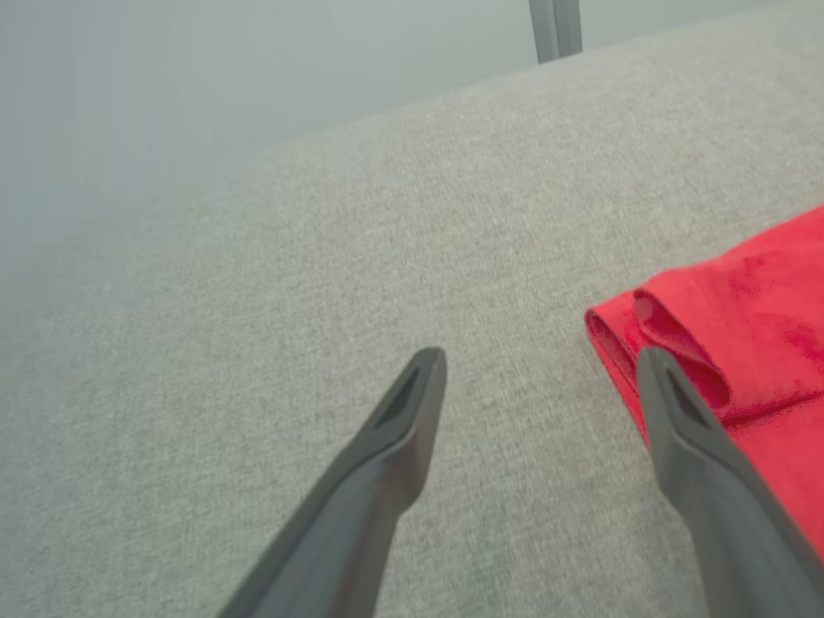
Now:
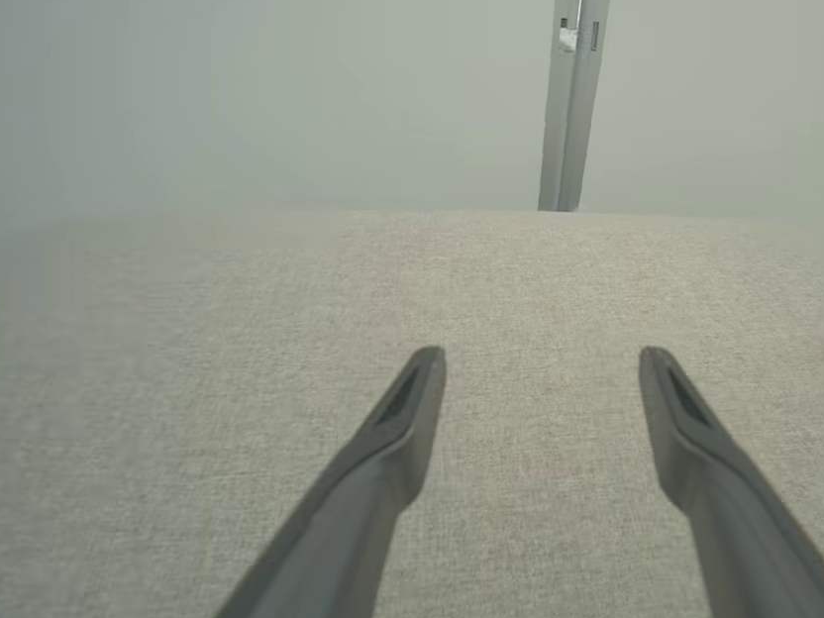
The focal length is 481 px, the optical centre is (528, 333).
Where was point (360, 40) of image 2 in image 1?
out of view
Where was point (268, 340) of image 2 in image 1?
[333, 280]
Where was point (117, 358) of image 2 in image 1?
[182, 346]
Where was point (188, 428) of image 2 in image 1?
[290, 396]
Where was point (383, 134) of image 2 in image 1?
[350, 34]
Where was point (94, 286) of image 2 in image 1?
[125, 282]
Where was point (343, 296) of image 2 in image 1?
[391, 211]
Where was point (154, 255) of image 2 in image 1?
[171, 231]
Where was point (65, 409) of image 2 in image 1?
[154, 414]
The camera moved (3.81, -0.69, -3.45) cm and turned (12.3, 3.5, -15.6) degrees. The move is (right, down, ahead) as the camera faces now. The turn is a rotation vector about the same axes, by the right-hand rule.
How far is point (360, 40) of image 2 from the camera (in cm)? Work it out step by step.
Same point in image 1: out of view, so can't triangulate
Depth ~ 59.2 cm
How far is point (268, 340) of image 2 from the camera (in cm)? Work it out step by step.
Same point in image 1: (333, 280)
Lens distortion: small
Without the rotation = (333, 280) rotated by (-12.3, -3.5, 15.6) degrees = (309, 327)
Parallax in x = 309 - 268 = 41 px
Pixels from centre = 309 - 528 = -219 px
Depth = (focal length * move right - pixels from centre * move ahead) / parallax = (481 * 3.81 - (-219) * (-3.45)) / 41 = (1832.61 - 755.55) / 41 = 1077.06 / 41 = 26.3 cm
